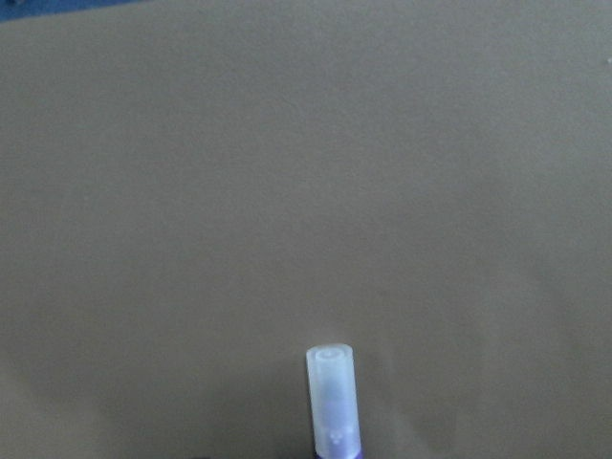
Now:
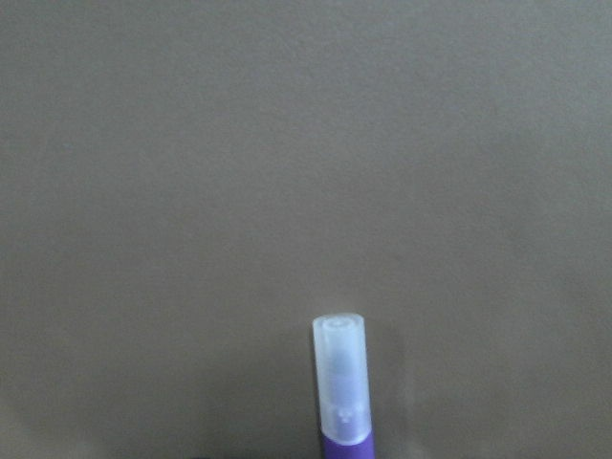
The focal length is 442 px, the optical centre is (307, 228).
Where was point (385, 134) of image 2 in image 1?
[369, 184]
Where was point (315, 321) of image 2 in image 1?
[308, 352]
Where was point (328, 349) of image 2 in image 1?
[320, 378]
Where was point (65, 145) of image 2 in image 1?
[85, 198]
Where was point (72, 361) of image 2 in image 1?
[92, 388]
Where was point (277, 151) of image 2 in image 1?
[273, 200]
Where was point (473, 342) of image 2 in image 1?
[452, 368]
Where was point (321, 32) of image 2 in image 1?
[311, 96]
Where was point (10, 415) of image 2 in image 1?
[36, 437]
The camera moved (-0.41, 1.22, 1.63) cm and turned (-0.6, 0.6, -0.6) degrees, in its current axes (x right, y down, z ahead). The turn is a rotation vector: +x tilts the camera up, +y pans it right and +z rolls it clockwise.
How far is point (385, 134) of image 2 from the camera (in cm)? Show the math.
In image 1: (369, 184)
Lens distortion: small
With the camera's turn undone = (369, 184) rotated by (0.6, -0.6, 0.6) degrees = (365, 180)
Shift in y = 180 - 134 = 46 px
Pixels from centre = 180 - 228 = -48 px
Depth = (focal length * move down - pixels from centre * move ahead) / shift = (442 * 1.22 - (-48) * 1.63) / 46 = (539.24 - (-78.24)) / 46 = 617.48 / 46 = 13.4 cm
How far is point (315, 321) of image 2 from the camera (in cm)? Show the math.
In image 1: (308, 352)
Lens distortion: small
With the camera's turn undone = (308, 352) rotated by (0.6, -0.6, 0.6) degrees = (302, 347)
Shift in y = 347 - 321 = 26 px
Pixels from centre = 347 - 228 = 119 px
Depth = (focal length * move down - pixels from centre * move ahead) / shift = (442 * 1.22 - 119 * 1.63) / 26 = (539.24 - 193.97) / 26 = 345.27 / 26 = 13.3 cm
